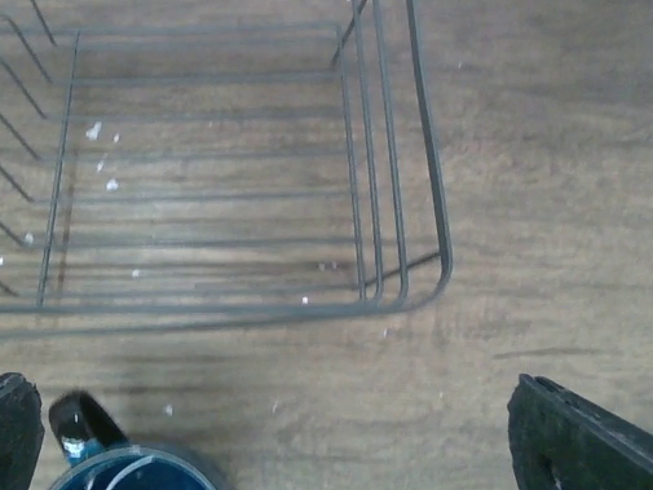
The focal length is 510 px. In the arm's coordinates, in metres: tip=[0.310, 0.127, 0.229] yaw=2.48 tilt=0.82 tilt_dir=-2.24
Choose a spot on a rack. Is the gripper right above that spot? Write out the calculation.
Rack: at (155, 128)
Where the gripper would land: (269, 422)
Offset right in the picture: about -0.083 m
Offset up in the picture: about 0.195 m
Picture right, in the arm's axes = (cos(yaw), sin(yaw)) = (cos(2.48), sin(2.48)) = (-0.789, 0.614)
Picture up, in the arm's axes = (-sin(yaw), cos(yaw)) = (-0.614, -0.789)
Move = offset right * picture right + offset up * picture up = -0.083 * (-0.789, 0.614) + 0.195 * (-0.614, -0.789) = (-0.054, -0.205) m
Target = tip + move = (0.310, 0.127) + (-0.054, -0.205) = (0.256, -0.078) m
Distance to move = sqrt((-0.054)^2 + (-0.205)^2) = 0.212 m
Lined up (within 0.02 m)? 0.212 >= 0.02, so no
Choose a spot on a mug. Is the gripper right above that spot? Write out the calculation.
Mug: at (123, 486)
Where the gripper would land: (269, 422)
Offset right in the picture: about -0.079 m
Offset up in the picture: about -0.034 m
Picture right, in the arm's axes = (cos(yaw), sin(yaw)) = (cos(2.48), sin(2.48)) = (-0.789, 0.614)
Picture up, in the arm's axes = (-sin(yaw), cos(yaw)) = (-0.614, -0.789)
Move = offset right * picture right + offset up * picture up = -0.079 * (-0.789, 0.614) + (-0.034) * (-0.614, -0.789) = (0.083, -0.022) m
Target = tip + move = (0.310, 0.127) + (0.083, -0.022) = (0.393, 0.105) m
Distance to move = sqrt(0.083^2 + (-0.022)^2) = 0.086 m
Lined up (within 0.02 m)? 0.086 >= 0.02, so no
